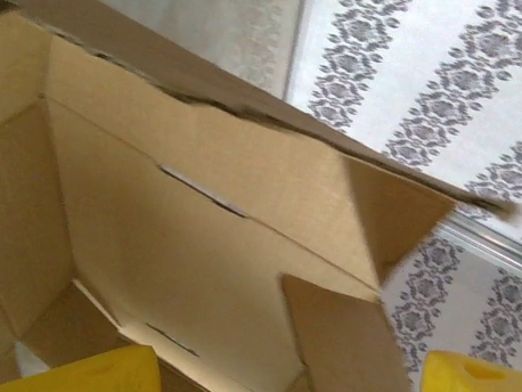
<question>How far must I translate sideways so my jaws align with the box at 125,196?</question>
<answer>About 7.0 centimetres left.</answer>
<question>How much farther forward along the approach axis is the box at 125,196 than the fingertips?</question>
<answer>Still 10.4 centimetres.</answer>
